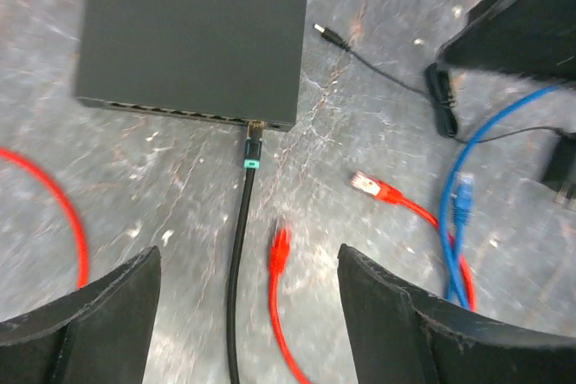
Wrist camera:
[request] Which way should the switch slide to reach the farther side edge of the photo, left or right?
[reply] right
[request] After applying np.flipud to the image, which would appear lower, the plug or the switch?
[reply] the switch
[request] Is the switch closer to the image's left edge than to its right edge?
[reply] yes
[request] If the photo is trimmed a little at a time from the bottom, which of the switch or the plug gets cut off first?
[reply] the plug
